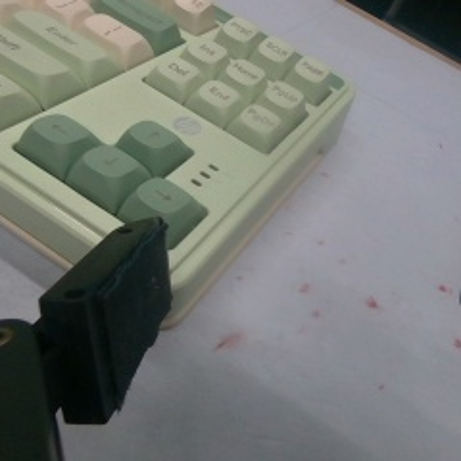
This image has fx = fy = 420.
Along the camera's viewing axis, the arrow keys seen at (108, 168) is five inches out.
